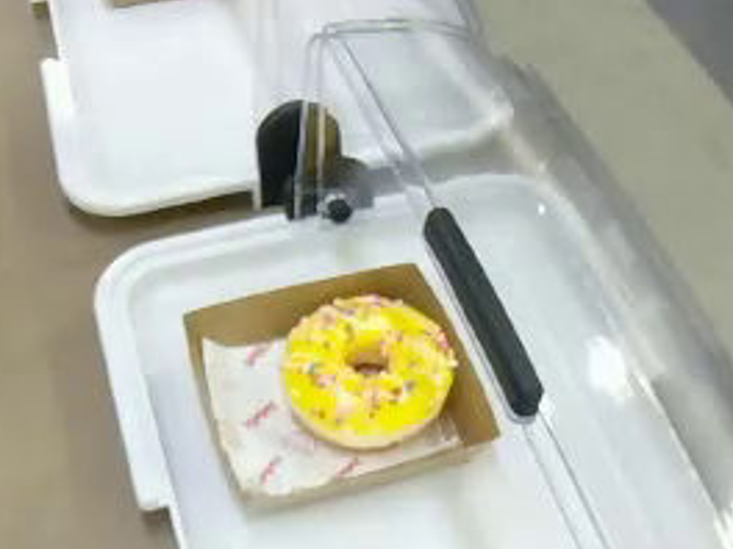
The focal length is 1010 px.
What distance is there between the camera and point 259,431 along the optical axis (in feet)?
1.761

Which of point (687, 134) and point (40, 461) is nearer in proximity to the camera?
point (40, 461)

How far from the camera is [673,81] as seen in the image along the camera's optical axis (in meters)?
2.251

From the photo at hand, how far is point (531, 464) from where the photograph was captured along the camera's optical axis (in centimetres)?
53.0

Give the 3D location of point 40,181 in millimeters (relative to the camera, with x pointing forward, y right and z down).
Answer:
(682, -226, -70)

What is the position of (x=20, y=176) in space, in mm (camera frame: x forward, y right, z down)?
(685, -241, -75)

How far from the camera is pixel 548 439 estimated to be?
0.349 meters

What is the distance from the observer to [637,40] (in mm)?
2351

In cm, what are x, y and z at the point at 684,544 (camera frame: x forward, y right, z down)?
(33.4, 11.3, 9.1)

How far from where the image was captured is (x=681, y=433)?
0.372m

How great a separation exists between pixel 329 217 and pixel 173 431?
0.161m

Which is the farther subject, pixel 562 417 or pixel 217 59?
pixel 217 59

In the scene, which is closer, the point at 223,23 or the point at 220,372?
the point at 220,372

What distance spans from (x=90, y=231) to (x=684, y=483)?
434 mm

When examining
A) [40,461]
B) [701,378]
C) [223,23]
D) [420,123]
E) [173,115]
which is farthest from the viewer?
[223,23]

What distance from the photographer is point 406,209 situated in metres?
0.633

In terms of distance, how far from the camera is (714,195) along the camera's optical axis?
2.007 m

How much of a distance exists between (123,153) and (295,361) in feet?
0.766

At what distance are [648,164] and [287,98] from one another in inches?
62.13

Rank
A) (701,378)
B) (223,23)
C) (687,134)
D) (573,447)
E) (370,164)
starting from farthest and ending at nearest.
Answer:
(687,134) > (223,23) > (370,164) > (701,378) > (573,447)

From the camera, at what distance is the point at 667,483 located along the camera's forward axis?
0.351 meters

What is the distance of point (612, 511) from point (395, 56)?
10.09 inches

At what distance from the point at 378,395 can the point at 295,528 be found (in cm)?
8.4
